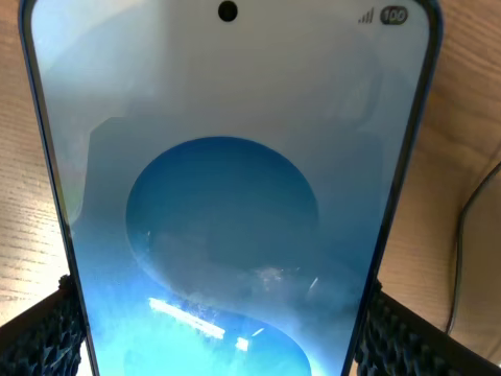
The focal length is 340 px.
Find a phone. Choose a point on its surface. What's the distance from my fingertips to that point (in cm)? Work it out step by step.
Where the fingertips would meet: at (219, 308), depth: about 9.5 cm
Phone: at (228, 109), depth: about 7.1 cm
Forward = object depth - fingertip depth = 7.1 - 9.5 = -2.4 cm
Right of the fingertips: about 0.2 cm
Down from the fingertips: about -5.0 cm
Total distance = sqrt(forward^2 + right^2 + down^2) = sqrt((-2.4)^2 + 0.2^2 + (-5.0)^2) = 5.5 cm
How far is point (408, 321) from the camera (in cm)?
7.5
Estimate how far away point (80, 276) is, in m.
0.09
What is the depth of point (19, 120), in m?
0.21
